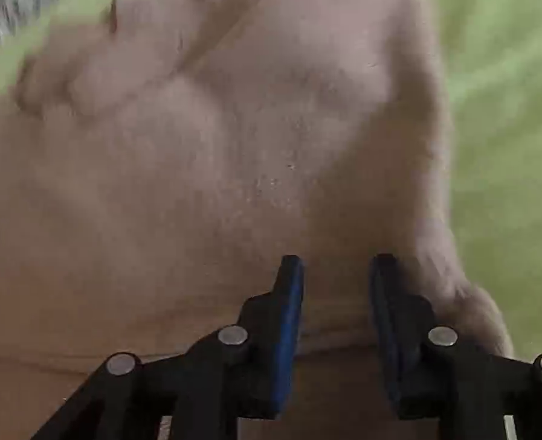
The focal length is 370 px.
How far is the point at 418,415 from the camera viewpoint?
0.069m

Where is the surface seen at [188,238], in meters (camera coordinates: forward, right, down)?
(0.157, -0.035, 0.008)

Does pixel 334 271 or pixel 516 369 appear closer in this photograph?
pixel 516 369

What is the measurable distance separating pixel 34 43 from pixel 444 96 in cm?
41.2

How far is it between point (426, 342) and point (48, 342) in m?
0.182

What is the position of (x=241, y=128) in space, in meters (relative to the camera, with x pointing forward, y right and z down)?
(0.162, -0.013, -0.040)

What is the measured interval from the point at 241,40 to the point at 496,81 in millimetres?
120

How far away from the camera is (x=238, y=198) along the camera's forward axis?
0.153 m

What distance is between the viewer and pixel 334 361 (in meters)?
0.115

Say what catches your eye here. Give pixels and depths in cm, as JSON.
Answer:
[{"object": "sweater", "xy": [217, 148], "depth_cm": 16.4}]

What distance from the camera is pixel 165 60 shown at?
0.652ft

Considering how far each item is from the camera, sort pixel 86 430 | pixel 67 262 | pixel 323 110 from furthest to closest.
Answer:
1. pixel 67 262
2. pixel 323 110
3. pixel 86 430

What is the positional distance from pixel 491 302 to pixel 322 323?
0.179 feet

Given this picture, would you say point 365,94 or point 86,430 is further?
point 365,94

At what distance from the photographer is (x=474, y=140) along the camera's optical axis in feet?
0.420

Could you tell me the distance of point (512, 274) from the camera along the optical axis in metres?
0.106

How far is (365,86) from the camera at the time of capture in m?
0.142

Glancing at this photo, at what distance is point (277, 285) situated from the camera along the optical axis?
0.341 ft
